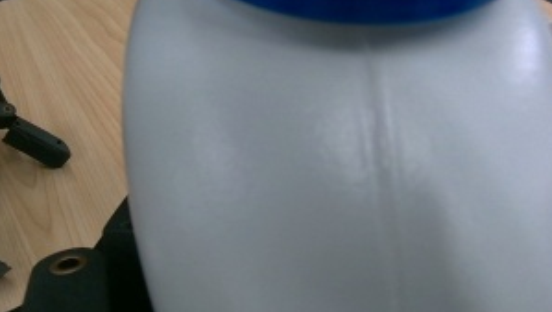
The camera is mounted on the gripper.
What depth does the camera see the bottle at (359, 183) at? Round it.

6 cm.

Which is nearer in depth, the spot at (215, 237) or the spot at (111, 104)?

It looks like the spot at (215, 237) is nearer.

